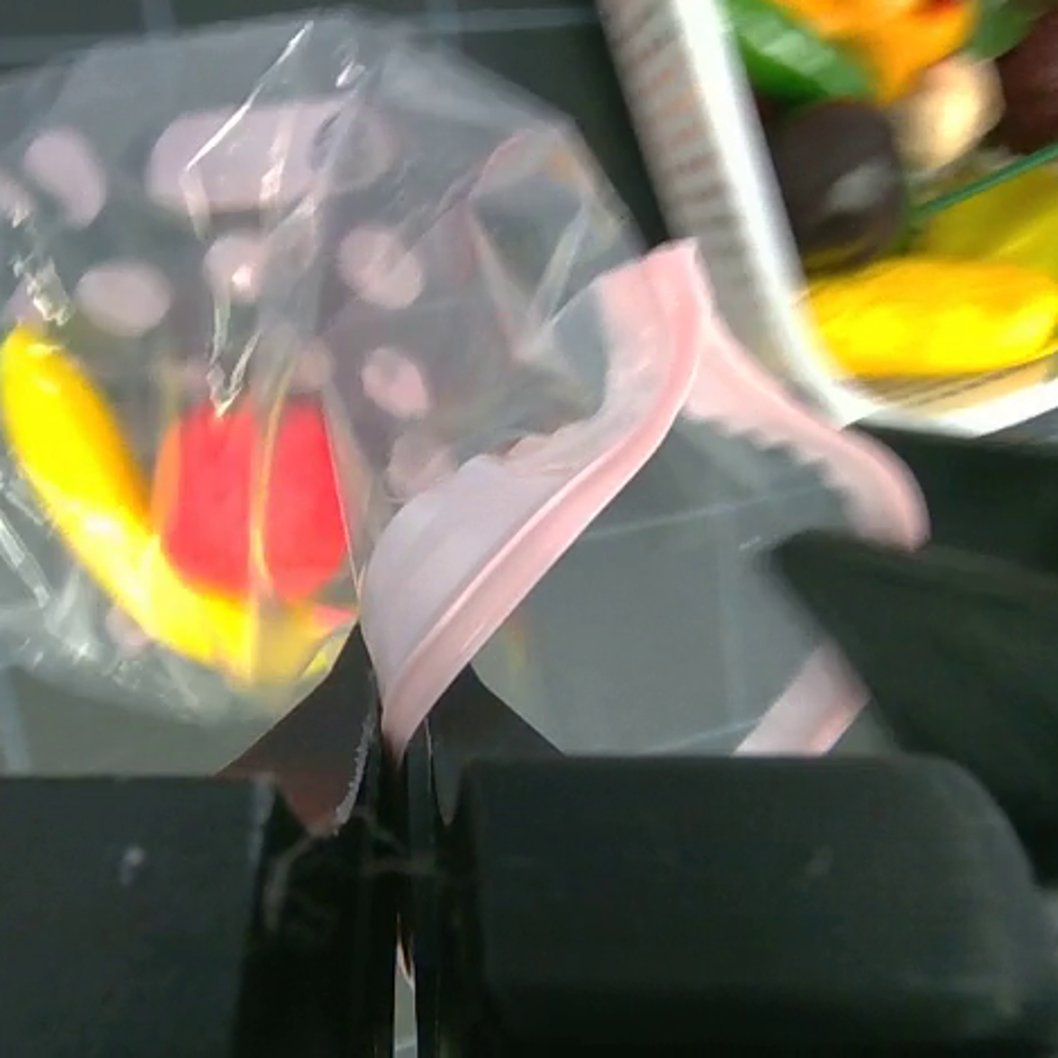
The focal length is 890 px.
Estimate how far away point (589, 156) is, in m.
0.368
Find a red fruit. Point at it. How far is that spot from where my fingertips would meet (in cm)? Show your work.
Where the fingertips would meet: pixel (403, 630), depth ≈ 14.9 cm
Red fruit: pixel (224, 515), depth ≈ 30.4 cm
Forward = object depth - fingertip depth = 30.4 - 14.9 = 15.5 cm
Right of the fingertips ≈ -6.5 cm
Down from the fingertips ≈ -2.0 cm
Straight-line distance = sqrt(forward^2 + right^2 + down^2) = sqrt(15.5^2 + (-6.5)^2 + (-2.0)^2) = 16.9 cm
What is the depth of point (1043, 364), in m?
0.354
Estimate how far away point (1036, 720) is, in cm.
16.8
